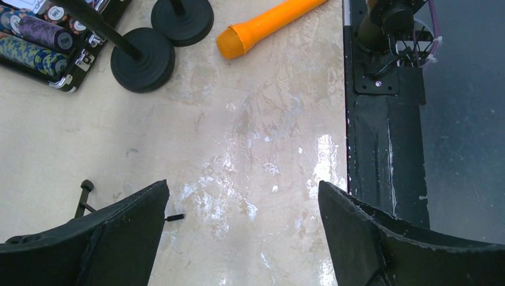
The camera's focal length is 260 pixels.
[INFO] measured fingertip distance to the orange microphone: 31.2 centimeters
